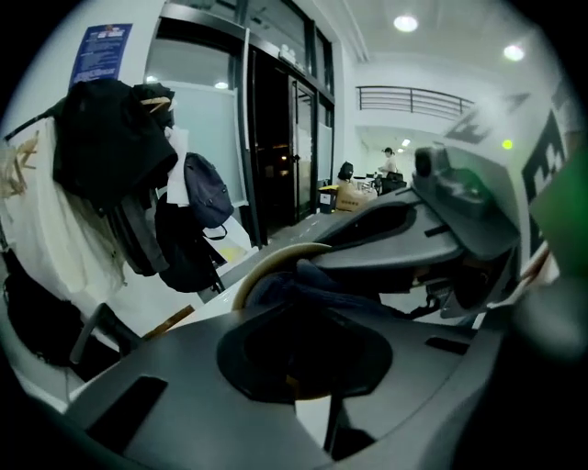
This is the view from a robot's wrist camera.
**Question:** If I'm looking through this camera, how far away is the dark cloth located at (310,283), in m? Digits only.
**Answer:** 0.08

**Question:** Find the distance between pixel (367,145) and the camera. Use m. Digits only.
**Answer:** 3.80

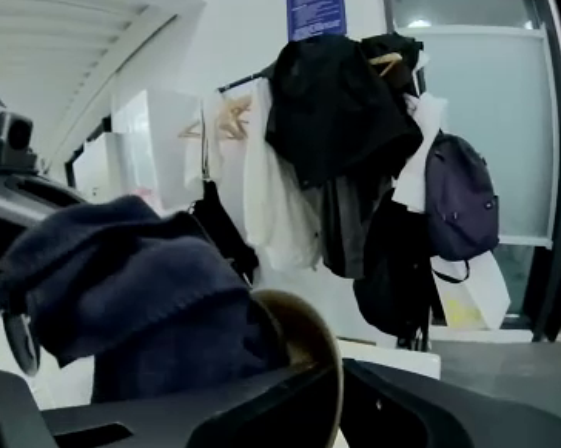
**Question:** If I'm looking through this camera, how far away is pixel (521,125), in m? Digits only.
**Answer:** 0.76

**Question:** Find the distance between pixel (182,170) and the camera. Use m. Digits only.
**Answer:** 1.32

